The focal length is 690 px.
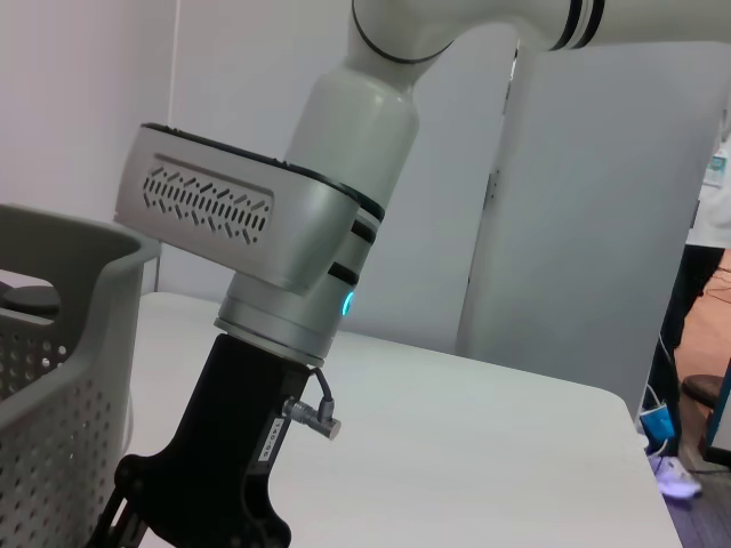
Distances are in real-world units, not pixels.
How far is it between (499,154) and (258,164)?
578mm

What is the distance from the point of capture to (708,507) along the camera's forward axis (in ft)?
6.142

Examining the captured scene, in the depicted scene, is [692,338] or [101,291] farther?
[692,338]

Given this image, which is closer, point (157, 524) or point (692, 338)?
point (157, 524)

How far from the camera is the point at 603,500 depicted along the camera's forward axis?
0.552 meters

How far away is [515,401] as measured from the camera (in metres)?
0.711

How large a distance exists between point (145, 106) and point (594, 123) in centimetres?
51.2

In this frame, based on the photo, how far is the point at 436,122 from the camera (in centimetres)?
79.7

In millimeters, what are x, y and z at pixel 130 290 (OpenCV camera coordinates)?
(-105, 6, 322)

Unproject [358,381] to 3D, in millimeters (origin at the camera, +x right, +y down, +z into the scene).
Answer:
(0, 104, 699)

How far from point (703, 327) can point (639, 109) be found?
317.1 cm

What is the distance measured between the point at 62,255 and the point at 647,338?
721 millimetres

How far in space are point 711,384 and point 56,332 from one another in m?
2.832

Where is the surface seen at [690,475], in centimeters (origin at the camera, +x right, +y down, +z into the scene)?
(93.9, 55.8, 198.4)

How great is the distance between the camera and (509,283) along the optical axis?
84.1 centimetres

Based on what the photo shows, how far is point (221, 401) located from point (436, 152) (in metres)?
0.564

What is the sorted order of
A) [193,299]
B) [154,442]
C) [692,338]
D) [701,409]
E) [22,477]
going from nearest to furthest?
[22,477]
[154,442]
[193,299]
[701,409]
[692,338]

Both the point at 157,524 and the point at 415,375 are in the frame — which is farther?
the point at 415,375

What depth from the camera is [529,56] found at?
776 millimetres

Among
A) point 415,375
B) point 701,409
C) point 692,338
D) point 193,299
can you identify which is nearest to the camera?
point 415,375

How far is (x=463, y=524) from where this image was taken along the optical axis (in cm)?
49.0

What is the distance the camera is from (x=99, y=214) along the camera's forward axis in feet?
2.437

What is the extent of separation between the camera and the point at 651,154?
813mm
